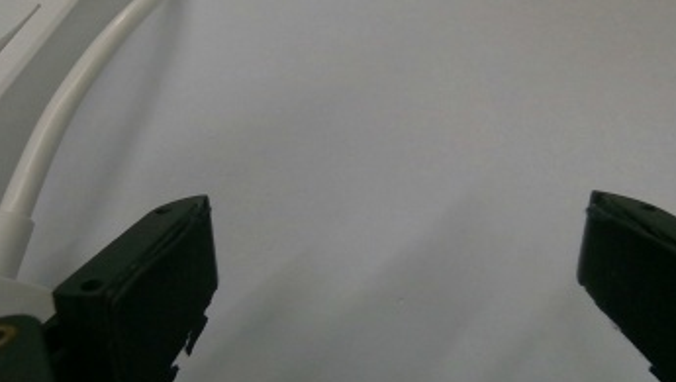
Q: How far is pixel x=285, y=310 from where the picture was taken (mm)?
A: 122 mm.
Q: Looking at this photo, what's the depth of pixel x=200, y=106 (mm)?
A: 162 mm.
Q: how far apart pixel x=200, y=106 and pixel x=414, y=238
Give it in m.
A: 0.093 m.
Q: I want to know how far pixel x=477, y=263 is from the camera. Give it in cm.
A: 13.1 cm.
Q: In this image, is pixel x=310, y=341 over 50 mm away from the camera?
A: Yes.
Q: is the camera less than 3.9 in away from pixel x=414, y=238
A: No.
